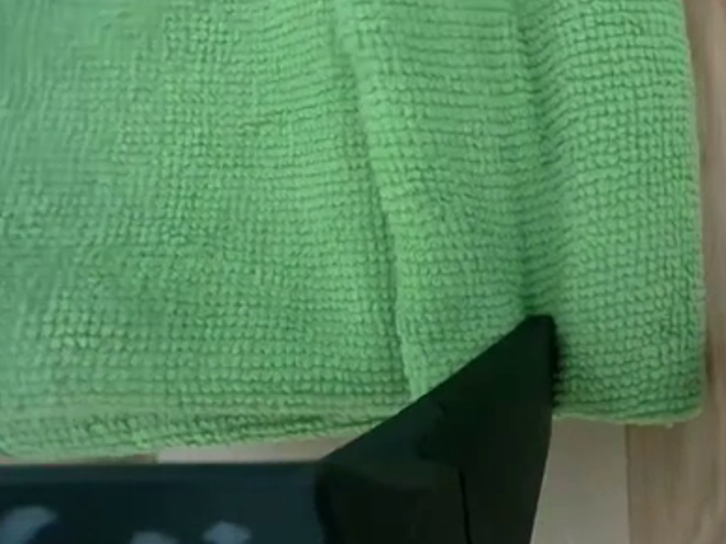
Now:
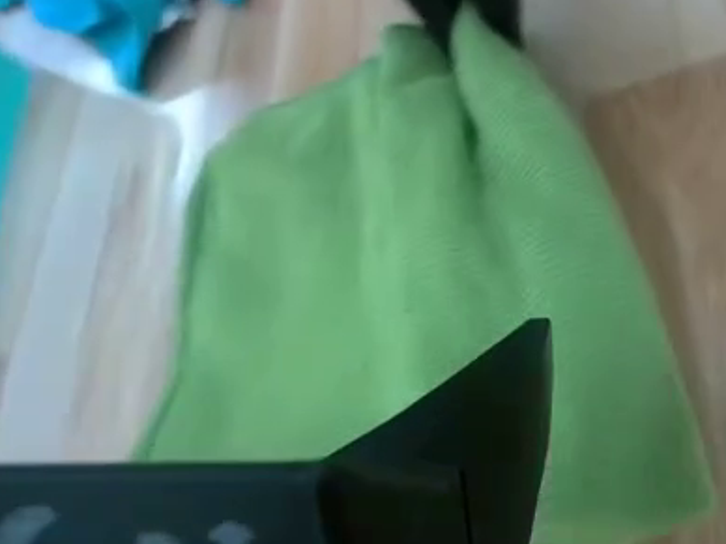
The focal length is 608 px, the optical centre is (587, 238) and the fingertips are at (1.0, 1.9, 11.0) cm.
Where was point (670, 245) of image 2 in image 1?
[710, 77]
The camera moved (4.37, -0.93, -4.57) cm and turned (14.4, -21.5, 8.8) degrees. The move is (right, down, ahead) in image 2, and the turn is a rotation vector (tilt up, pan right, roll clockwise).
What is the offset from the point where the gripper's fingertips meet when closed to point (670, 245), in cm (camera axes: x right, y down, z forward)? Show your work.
In image 1: (710, 77)
Lens distortion: small
With the camera's turn undone = (710, 77) rotated by (-14.4, 21.5, -8.8) degrees = (950, 185)
Shift in x = 950 - 670 = 280 px
Pixels from centre = 950 - 587 = 363 px
Depth = (focal length * move right - pixels from centre * move ahead) / shift = (608 * 4.37 - 363 * (-4.57)) / 280 = (2656.96 - (-1658.91)) / 280 = 4315.87 / 280 = 15.4 cm
Right of the camera = (x - centre x) * depth / focal length = (670 - 587) * 15.4 / 608 = 2.1 cm
Down from the camera = (y - centre y) * depth / focal length = (245 - 238) * 15.4 / 608 = 0.2 cm
Offset = (right, down, depth) - fingertips = (2.1, 0.2, 15.4) - (1.0, 1.9, 11.0) = (1.1, -1.7, 4.4) cm
Between the fingers? no
